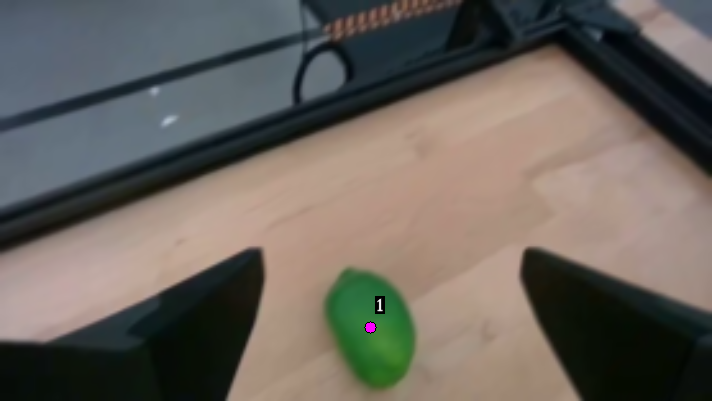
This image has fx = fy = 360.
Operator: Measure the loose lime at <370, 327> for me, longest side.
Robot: 6.7 centimetres
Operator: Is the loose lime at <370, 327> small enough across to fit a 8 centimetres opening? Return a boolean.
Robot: True
